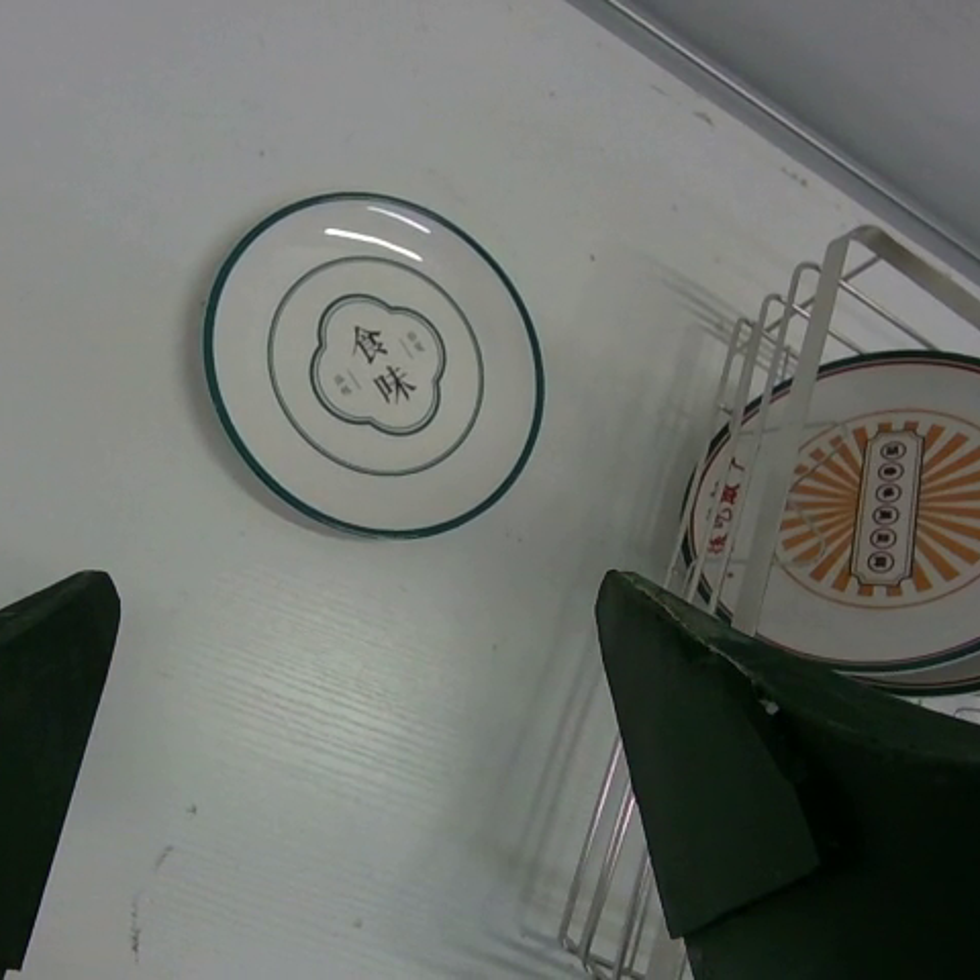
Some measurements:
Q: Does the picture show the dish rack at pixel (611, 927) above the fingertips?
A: No
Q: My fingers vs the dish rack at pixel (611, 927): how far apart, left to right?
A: Right: 12.1 cm
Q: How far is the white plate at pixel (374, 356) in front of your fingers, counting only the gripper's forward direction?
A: Approximately 22.7 cm
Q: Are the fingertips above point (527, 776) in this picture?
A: Yes
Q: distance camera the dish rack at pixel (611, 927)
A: Approximately 38.9 cm
